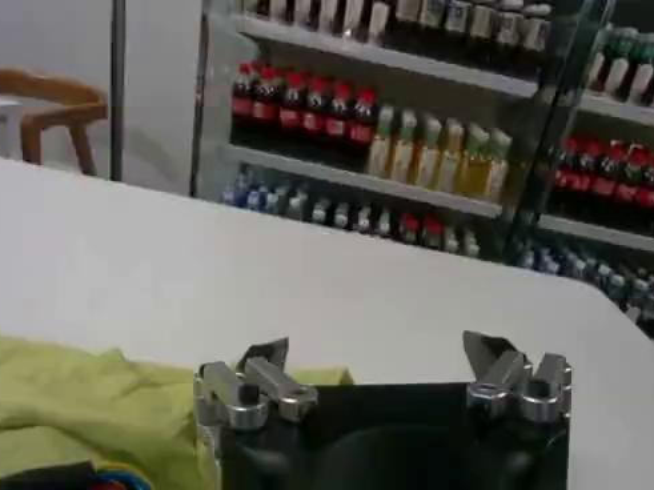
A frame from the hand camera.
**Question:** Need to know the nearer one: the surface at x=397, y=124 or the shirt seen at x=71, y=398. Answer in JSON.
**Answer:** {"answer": "shirt seen at x=71, y=398"}

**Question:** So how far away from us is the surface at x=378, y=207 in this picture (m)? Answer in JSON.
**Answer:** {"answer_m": 1.58}

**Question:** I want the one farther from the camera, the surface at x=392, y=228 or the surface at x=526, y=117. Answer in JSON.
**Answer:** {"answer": "surface at x=392, y=228"}

